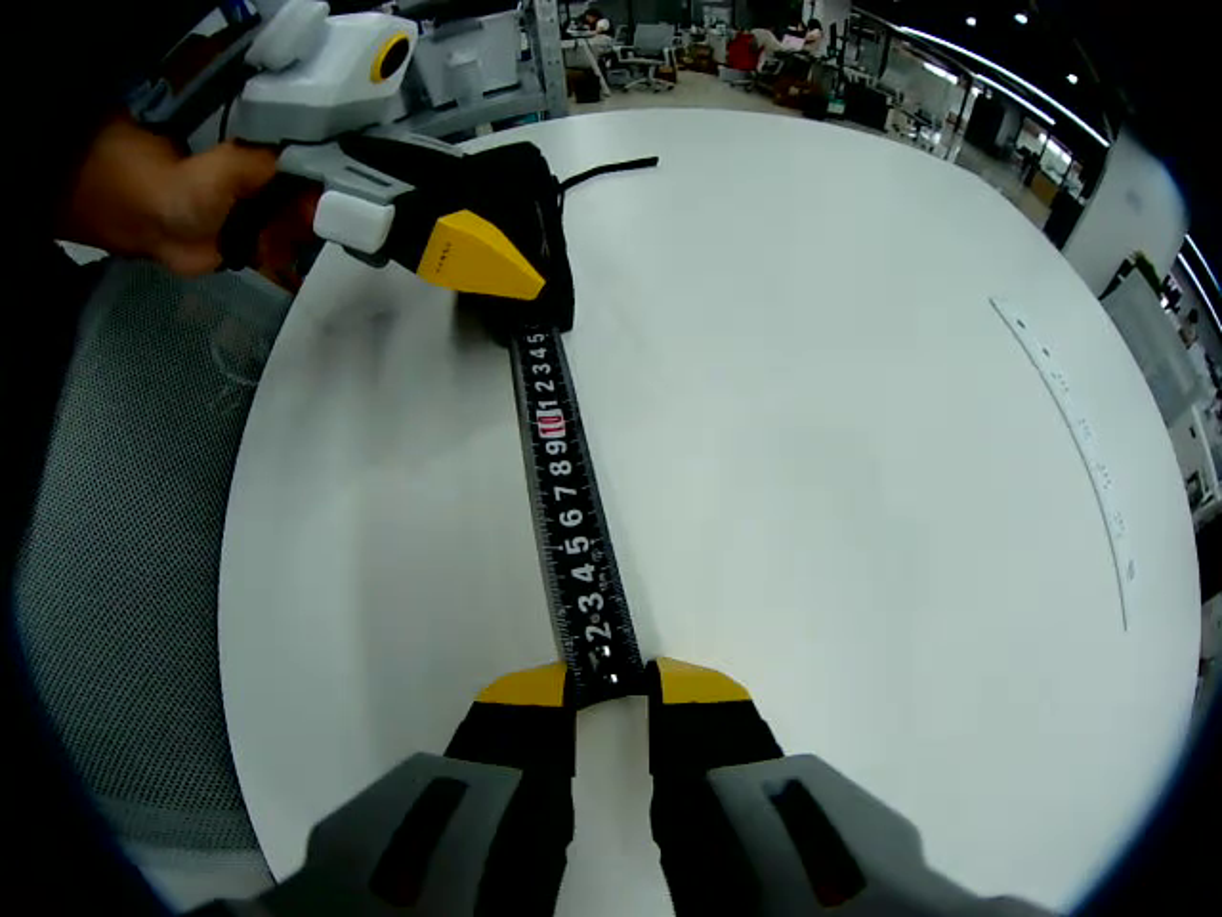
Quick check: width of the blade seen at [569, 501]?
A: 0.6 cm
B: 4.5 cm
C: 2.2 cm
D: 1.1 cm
C
